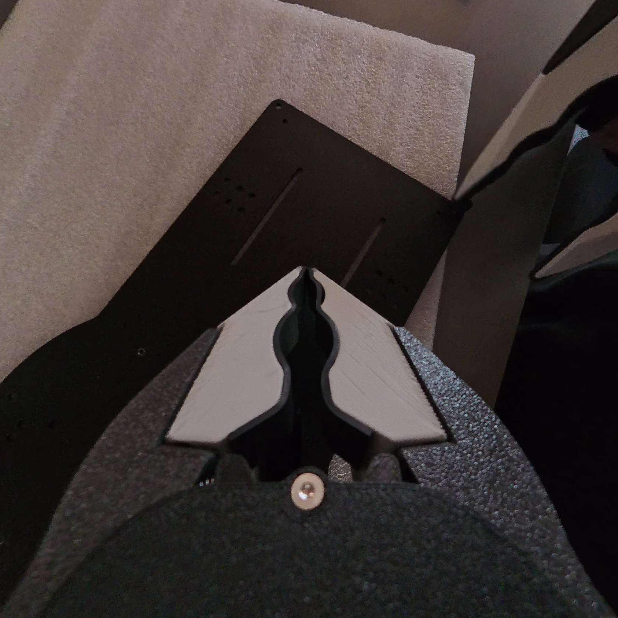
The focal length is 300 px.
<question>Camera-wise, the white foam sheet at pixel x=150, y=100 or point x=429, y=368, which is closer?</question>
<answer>Point x=429, y=368.</answer>
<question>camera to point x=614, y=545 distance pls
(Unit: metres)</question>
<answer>0.125m.</answer>
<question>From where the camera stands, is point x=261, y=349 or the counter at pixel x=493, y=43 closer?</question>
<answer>Point x=261, y=349.</answer>
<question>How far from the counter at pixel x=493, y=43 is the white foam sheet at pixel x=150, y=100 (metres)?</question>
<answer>0.231m.</answer>
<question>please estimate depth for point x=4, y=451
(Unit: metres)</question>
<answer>0.132m.</answer>
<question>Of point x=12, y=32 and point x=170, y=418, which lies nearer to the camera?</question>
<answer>Point x=170, y=418.</answer>
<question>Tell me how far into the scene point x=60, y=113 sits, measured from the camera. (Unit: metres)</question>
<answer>0.164m.</answer>
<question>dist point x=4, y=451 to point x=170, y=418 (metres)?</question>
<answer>0.124m.</answer>
